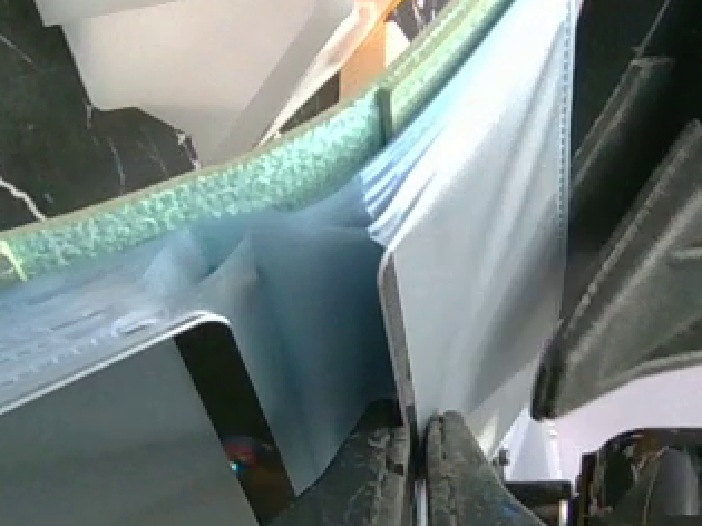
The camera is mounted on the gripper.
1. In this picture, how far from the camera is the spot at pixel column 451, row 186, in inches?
around 4.8 inches
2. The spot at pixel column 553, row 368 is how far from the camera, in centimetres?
around 15.1 centimetres
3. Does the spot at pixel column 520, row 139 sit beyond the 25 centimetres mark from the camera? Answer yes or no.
no
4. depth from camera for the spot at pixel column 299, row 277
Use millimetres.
around 121 millimetres
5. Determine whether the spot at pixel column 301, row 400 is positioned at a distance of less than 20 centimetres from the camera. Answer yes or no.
yes
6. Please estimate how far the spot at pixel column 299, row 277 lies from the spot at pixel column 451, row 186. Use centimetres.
around 2.2 centimetres
